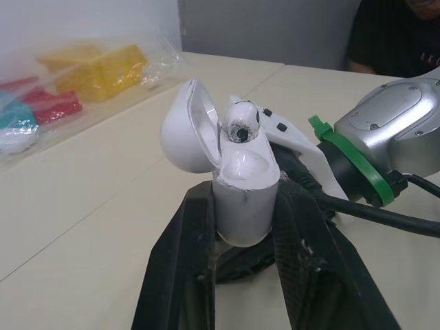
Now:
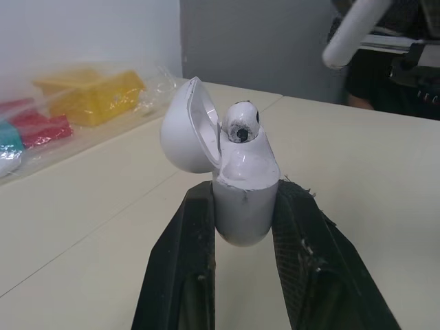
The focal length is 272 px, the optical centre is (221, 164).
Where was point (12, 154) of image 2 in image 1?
[30, 128]
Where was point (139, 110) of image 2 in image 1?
[145, 84]
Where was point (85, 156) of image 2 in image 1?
[98, 129]
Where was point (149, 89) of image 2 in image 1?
[153, 62]
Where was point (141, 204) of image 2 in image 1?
[158, 169]
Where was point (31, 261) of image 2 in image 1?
[65, 220]
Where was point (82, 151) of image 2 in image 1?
[95, 125]
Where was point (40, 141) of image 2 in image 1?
[55, 116]
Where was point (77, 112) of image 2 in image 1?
[85, 87]
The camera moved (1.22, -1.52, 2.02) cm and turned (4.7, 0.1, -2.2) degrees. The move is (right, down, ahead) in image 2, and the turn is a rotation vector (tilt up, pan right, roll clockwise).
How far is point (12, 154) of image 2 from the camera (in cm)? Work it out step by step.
Same point in image 1: (30, 128)
Lens distortion: too large to triangulate
Estimated depth ≈ 35.0 cm
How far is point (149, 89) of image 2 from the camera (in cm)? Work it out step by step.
Same point in image 1: (153, 62)
Lens distortion: small
Corrected for the turn = (153, 62) rotated by (-4.7, -0.1, 2.2) degrees = (158, 84)
Parallax in x = 158 - 149 = 9 px, too small to triangulate
Estimated depth ≈ 55.2 cm
